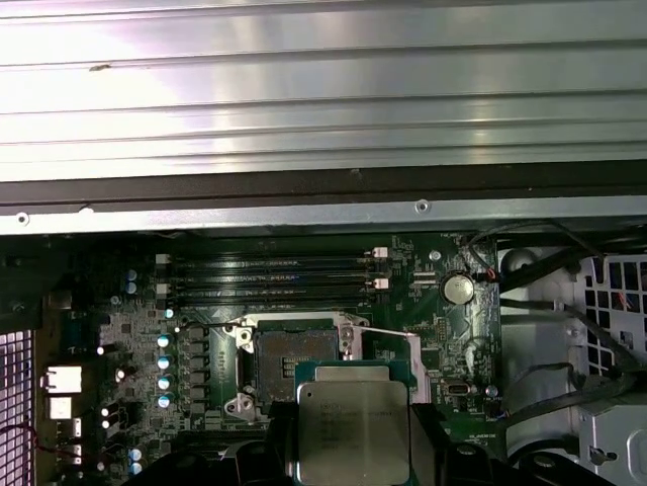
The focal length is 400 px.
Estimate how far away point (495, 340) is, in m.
0.28
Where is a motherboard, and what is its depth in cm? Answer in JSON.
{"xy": [194, 329], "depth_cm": 27.7}
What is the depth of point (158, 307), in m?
0.27
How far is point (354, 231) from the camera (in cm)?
28.0
